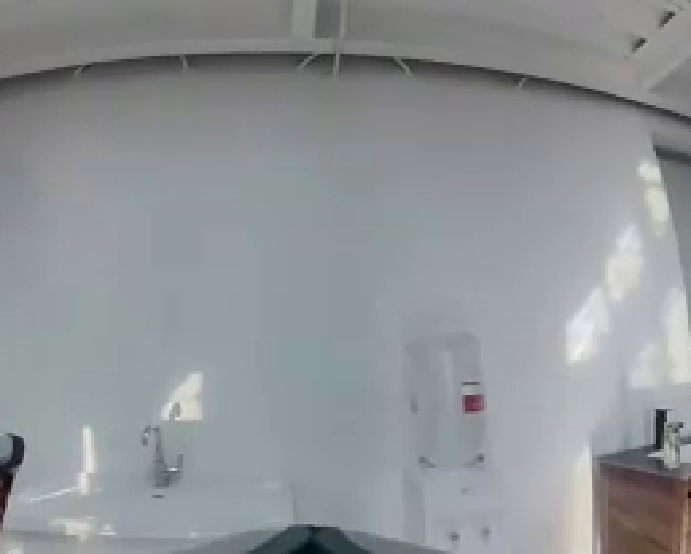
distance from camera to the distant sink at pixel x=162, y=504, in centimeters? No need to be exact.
About 123 cm.
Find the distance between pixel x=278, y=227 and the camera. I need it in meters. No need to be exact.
About 1.78 m.
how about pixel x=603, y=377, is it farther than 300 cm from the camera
Nope.
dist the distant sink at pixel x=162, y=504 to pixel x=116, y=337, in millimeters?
About 724 mm.
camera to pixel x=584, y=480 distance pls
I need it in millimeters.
About 1716 mm.
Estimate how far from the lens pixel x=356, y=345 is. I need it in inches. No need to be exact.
About 67 in.
